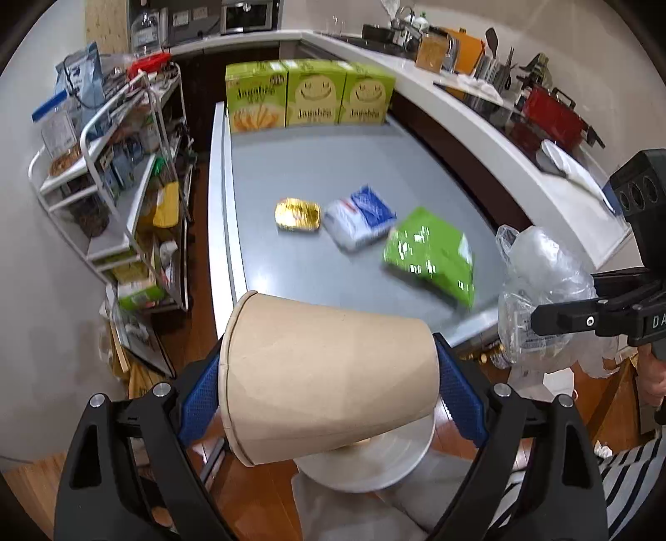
Operator: Depth ordering question: the surface at (302, 127) in front of the surface at (332, 374) relative to the camera? True or false?
Robot: False
Operator: what is distance of the surface at (436, 84) to the camera
I need it in metres. A rough figure will do.
Robot: 0.37 m
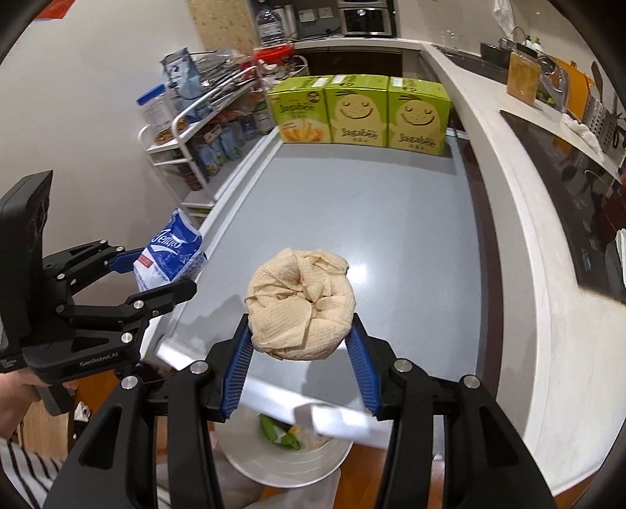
Operator: Depth ordering question: the surface at (252, 434) in front of the surface at (230, 350) relative to the camera? True or false?
Robot: False
Operator: what is distance of the surface at (99, 233) to the camera
I need it in metres. A rough figure will do.
Robot: 0.52 m
